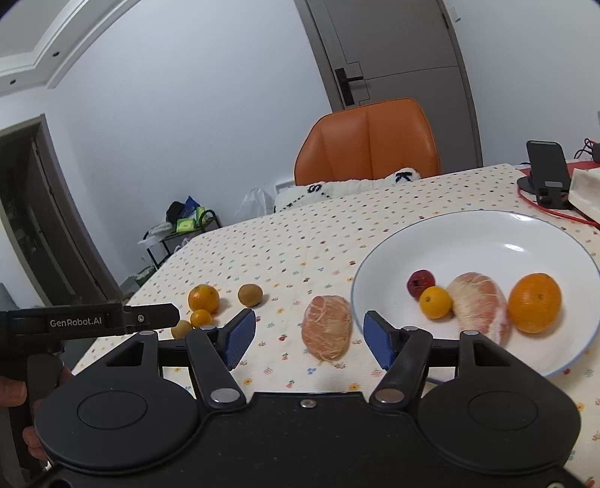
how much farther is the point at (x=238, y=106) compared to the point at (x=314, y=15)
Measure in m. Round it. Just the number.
0.4
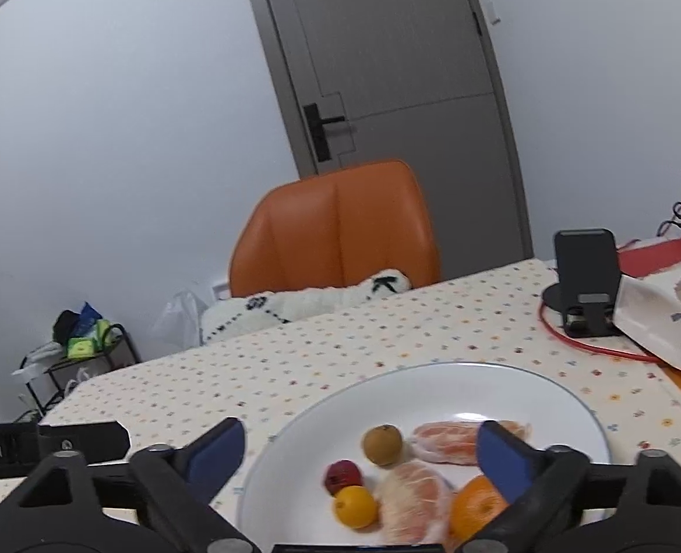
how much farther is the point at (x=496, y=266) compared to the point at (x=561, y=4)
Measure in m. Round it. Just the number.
0.9
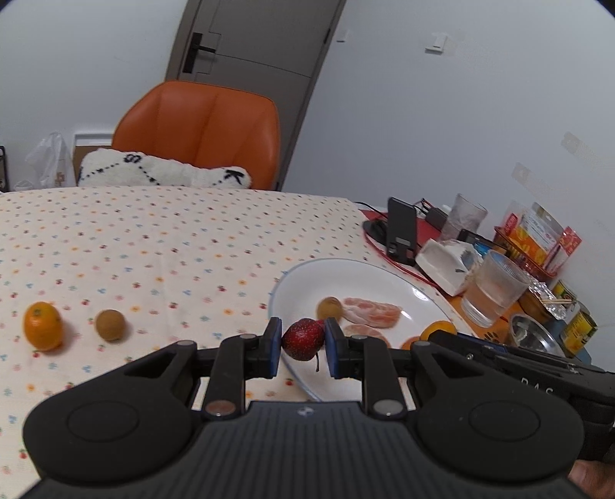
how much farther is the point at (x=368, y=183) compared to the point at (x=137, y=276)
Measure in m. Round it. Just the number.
1.0
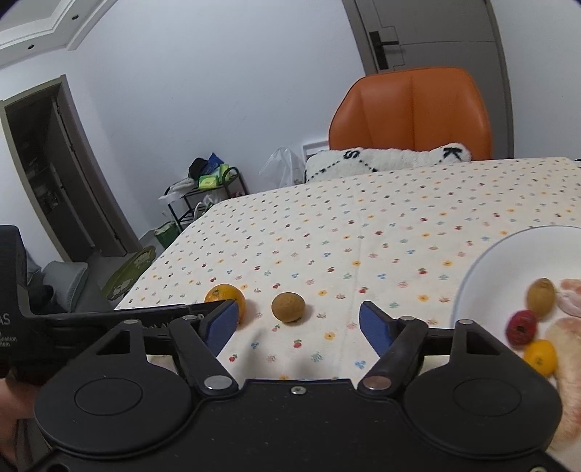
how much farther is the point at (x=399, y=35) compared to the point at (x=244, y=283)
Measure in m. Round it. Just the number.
0.8
